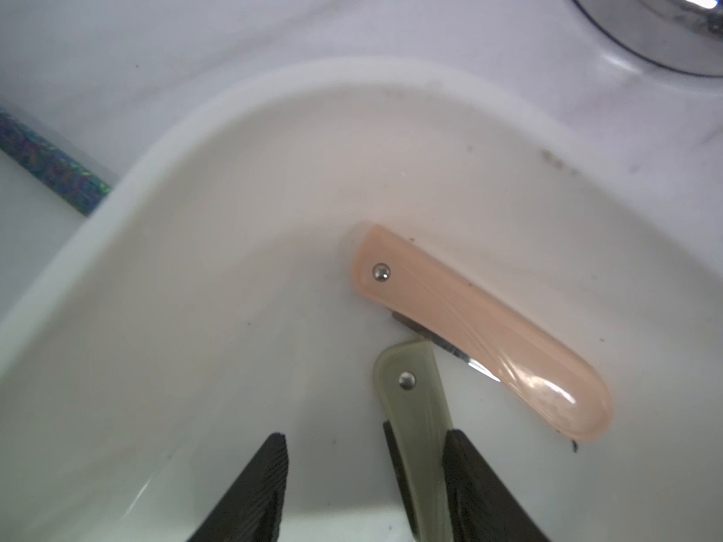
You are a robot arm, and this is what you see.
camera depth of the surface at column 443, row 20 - 0.123 m
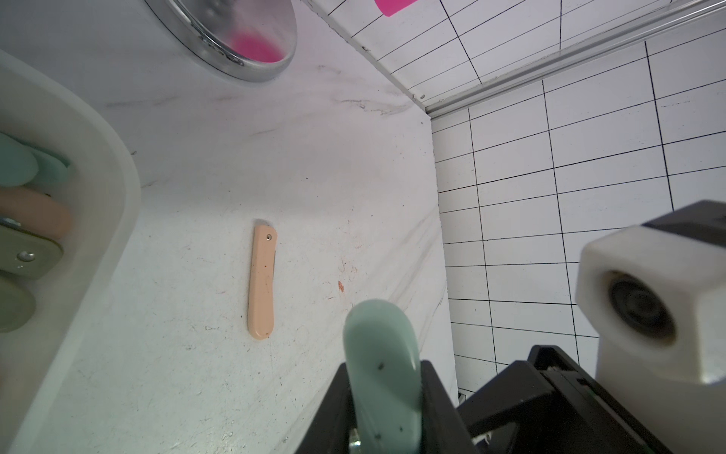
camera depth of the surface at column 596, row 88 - 0.560 m
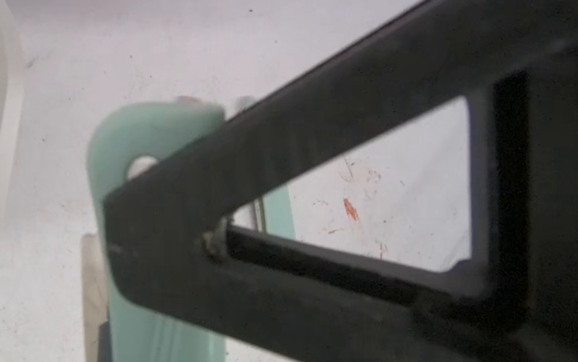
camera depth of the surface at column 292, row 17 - 0.348 m
